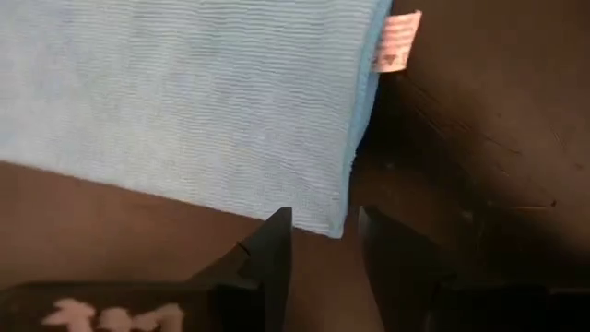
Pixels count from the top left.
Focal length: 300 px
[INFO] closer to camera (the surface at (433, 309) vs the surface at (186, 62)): surface at (433, 309)
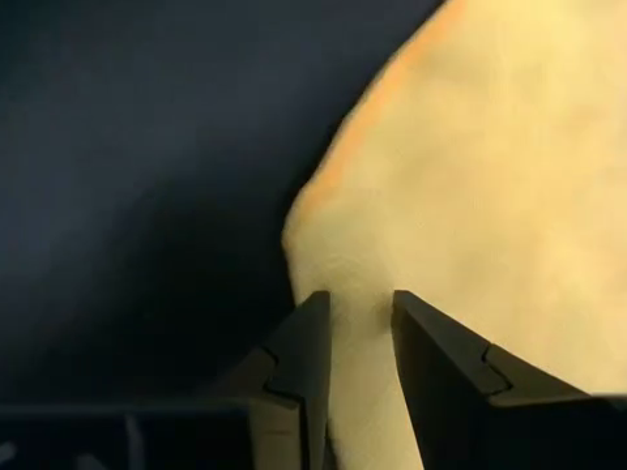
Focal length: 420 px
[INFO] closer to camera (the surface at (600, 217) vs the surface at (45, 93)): surface at (45, 93)
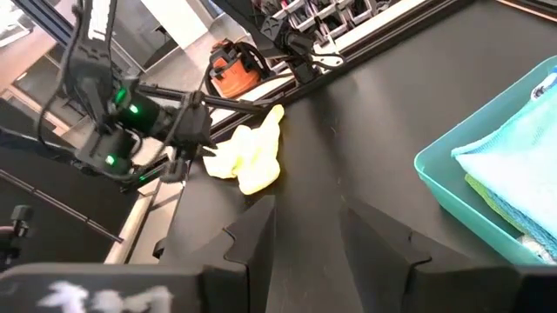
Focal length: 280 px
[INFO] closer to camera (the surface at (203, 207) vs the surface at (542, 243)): surface at (542, 243)
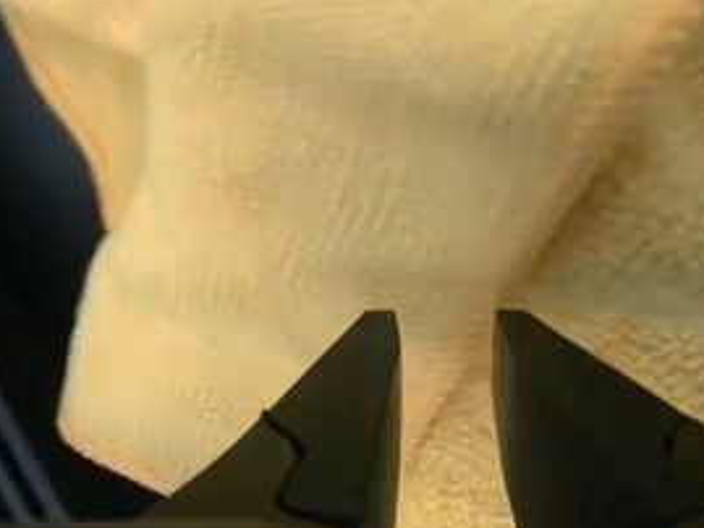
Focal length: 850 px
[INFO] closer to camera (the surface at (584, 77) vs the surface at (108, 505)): surface at (584, 77)
